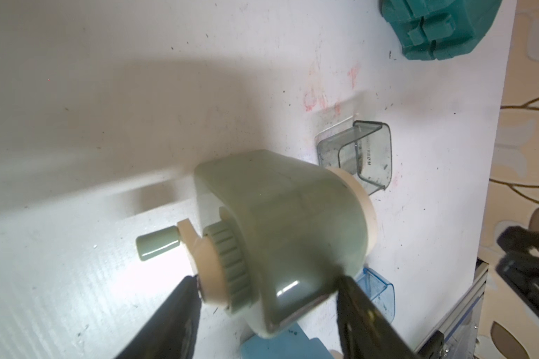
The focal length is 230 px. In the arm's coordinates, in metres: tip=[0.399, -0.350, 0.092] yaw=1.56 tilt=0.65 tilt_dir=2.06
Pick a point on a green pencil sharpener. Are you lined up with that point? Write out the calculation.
Green pencil sharpener: pixel (282, 223)
Spot straight below the gripper: (268, 288)
Offset right in the image ≈ 0.003 m
Offset up in the image ≈ 0.028 m
Image right, in the arm's axes = (cos(yaw), sin(yaw)) = (cos(1.56), sin(1.56)) = (0.011, 1.000)
Image up, in the arm's axes = (-sin(yaw), cos(yaw)) = (-1.000, 0.011)
Move = offset right × image right + offset up × image up = 0.003 × (0.011, 1.000) + 0.028 × (-1.000, 0.011) = (-0.028, 0.003) m
Target = tip + move = (0.399, -0.350) + (-0.028, 0.003) = (0.371, -0.347) m
Length of the move = √((-0.028)² + 0.003²) = 0.028 m
Lined up (within 0.02 m)? 0.028 ≥ 0.02, so no
